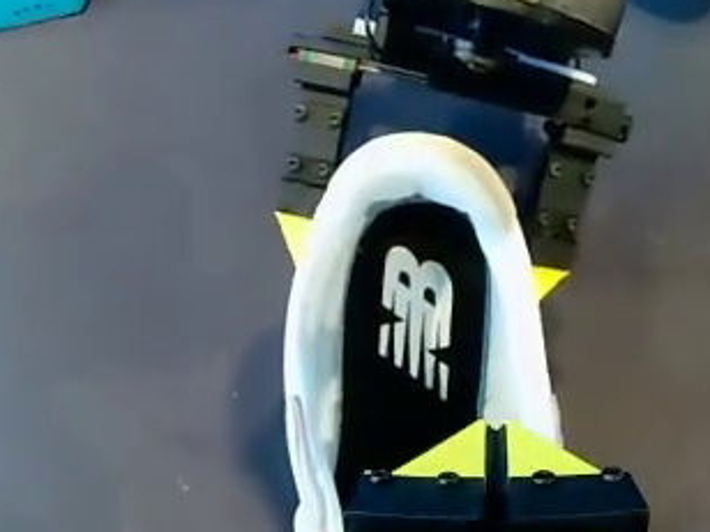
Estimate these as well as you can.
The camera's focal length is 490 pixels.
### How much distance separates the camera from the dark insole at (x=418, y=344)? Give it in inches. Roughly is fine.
8 in

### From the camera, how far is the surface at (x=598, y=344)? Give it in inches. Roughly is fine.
9 in

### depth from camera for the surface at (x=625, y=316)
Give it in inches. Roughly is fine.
9 in

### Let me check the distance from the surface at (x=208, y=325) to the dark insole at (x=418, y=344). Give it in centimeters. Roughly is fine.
11 cm

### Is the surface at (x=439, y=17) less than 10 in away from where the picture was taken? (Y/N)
Y

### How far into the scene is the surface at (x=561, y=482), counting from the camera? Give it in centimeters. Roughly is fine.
8 cm

